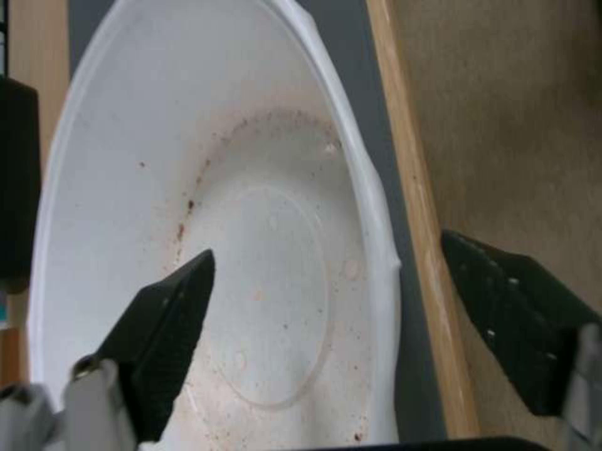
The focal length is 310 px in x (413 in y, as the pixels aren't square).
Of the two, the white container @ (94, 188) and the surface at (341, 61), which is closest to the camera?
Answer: the surface at (341, 61)
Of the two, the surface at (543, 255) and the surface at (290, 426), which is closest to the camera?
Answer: the surface at (290, 426)
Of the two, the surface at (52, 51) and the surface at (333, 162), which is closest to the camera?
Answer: the surface at (333, 162)
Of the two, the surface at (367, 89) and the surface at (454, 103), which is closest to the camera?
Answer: the surface at (367, 89)
